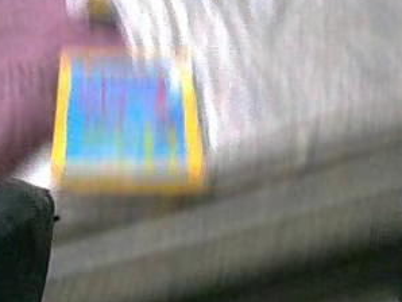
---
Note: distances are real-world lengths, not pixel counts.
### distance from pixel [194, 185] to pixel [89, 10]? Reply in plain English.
The direct distance between pixel [194, 185] and pixel [89, 10] works out to 31.4 cm.

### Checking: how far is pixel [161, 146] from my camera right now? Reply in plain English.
Measured from the camera, pixel [161, 146] is 58.8 cm away.

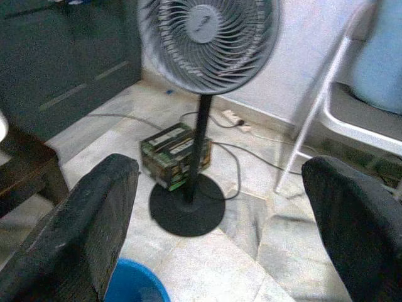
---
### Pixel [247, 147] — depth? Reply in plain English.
The distance between the lens and pixel [247, 147] is 120.3 cm.

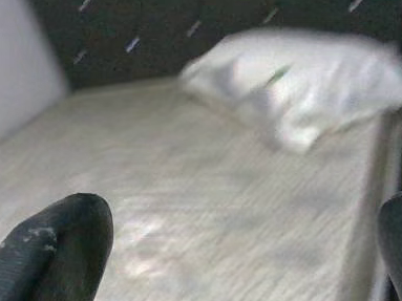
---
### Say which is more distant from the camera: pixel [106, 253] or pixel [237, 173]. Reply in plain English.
From the camera's viewpoint, the farther of pixel [106, 253] and pixel [237, 173] is pixel [237, 173].

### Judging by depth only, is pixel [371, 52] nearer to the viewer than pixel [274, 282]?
no

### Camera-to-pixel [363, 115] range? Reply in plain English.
The depth of pixel [363, 115] is 91.7 cm.

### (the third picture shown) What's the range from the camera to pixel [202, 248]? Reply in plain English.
Pixel [202, 248] has a depth from the camera of 68.5 cm.

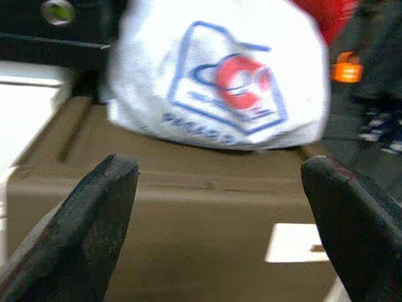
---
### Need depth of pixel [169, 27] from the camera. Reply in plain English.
From the viewpoint of this photo, pixel [169, 27] is 28.4 cm away.

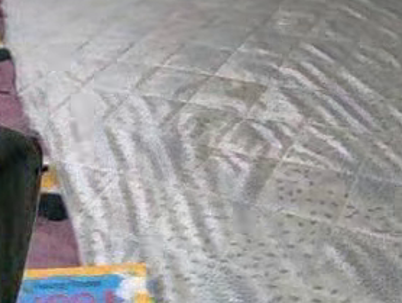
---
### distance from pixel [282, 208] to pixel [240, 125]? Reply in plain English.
The estimated distance from pixel [240, 125] to pixel [282, 208] is 16.7 cm.

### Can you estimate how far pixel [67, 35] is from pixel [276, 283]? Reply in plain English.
The real-world distance between pixel [276, 283] and pixel [67, 35] is approximately 67.9 cm.

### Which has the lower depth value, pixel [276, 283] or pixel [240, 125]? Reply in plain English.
Comparing how far pixel [276, 283] and pixel [240, 125] are from the camera, the nearer is pixel [276, 283].

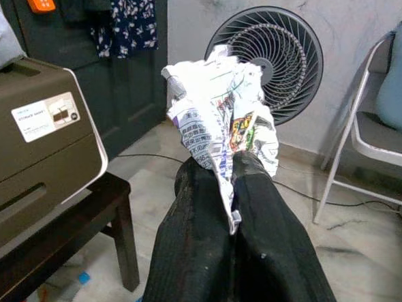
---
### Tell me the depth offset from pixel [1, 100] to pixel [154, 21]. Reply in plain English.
The depth gap between pixel [1, 100] and the farther pixel [154, 21] is 82.7 cm.

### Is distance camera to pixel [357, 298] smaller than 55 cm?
no

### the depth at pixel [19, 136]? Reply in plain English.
Looking through the camera, pixel [19, 136] is about 38.2 cm away.

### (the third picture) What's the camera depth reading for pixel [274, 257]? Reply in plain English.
The z-distance from the camera to pixel [274, 257] is 61.9 cm.

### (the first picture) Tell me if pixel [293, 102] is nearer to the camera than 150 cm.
yes

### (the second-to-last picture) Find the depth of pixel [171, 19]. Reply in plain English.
Pixel [171, 19] is at a depth of 108.1 cm.

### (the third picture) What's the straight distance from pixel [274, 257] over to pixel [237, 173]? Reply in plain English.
Pixel [274, 257] and pixel [237, 173] are 26.8 cm apart.

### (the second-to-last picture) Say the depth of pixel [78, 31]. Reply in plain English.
The depth of pixel [78, 31] is 107.5 cm.

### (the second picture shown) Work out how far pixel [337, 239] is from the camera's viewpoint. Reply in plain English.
The depth at pixel [337, 239] is 7.7 cm.

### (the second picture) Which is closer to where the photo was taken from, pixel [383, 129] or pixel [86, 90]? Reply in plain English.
In the comparison between pixel [383, 129] and pixel [86, 90], the closer to the camera is pixel [383, 129].

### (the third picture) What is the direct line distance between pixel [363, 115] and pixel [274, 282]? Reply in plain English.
The segment joining pixel [363, 115] and pixel [274, 282] has a length of 49.4 cm.

